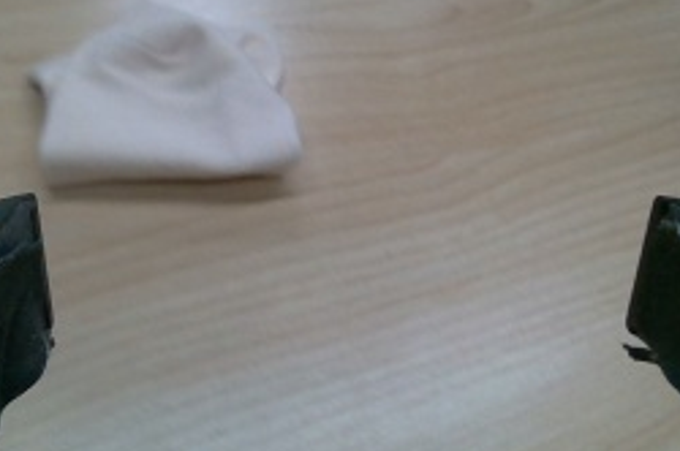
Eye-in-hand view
- width across the white fabric (m): 0.078
